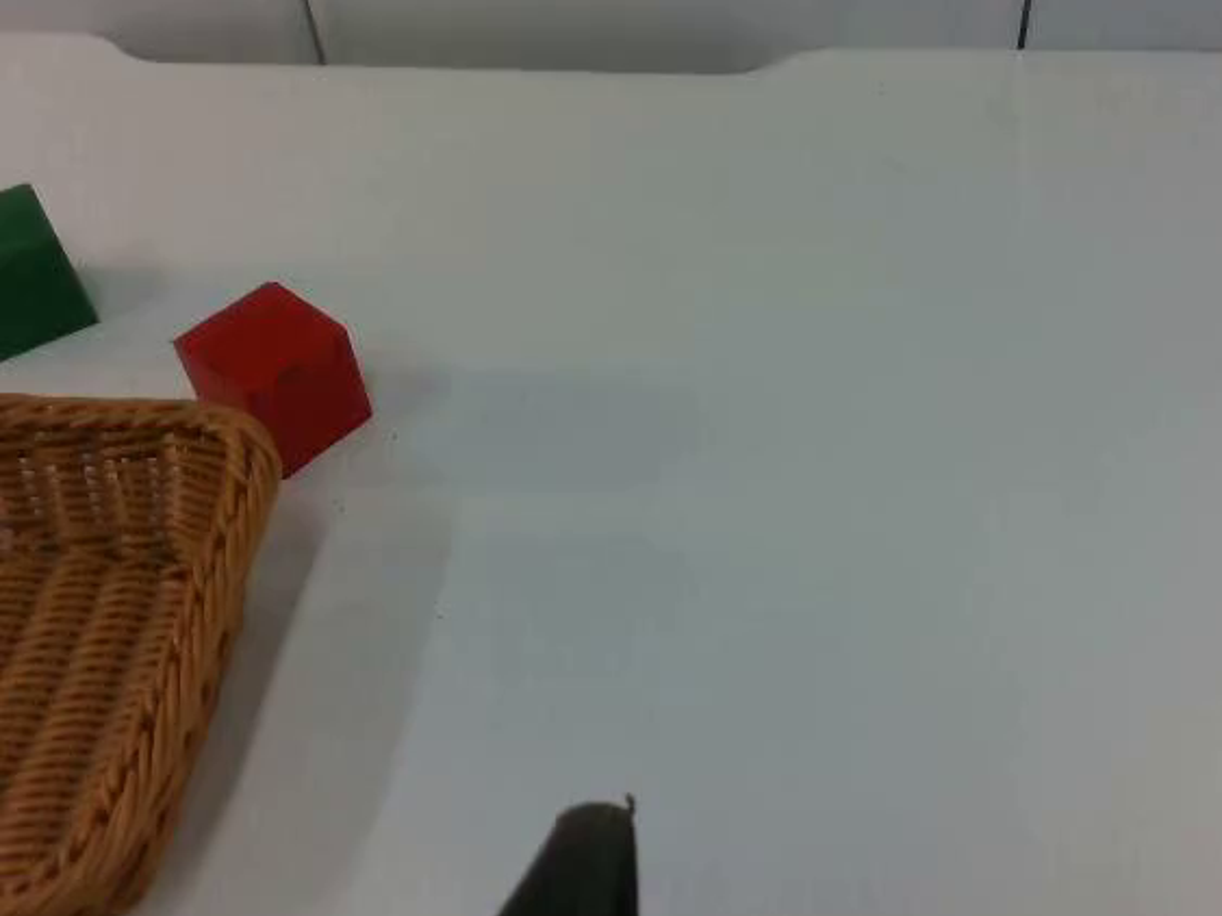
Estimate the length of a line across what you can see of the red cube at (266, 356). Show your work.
Real size ≈ 6.7 cm
Opposite edges: (228, 305), (332, 443)
Size in the image = √((332 - 228)² + (443 - 305)²) = 173 px
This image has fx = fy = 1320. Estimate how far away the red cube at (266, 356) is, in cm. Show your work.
Depth = focal length · real size / size in the image = 1320 · 6.7 / 173 = 51.1 cm
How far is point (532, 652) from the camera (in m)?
0.47
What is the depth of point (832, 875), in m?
0.41
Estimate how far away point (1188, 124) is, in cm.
67.0
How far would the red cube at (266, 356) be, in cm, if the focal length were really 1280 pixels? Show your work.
Depth = focal length · real size / size in the image = 1280 · 6.7 / 173 = 49.6 cm
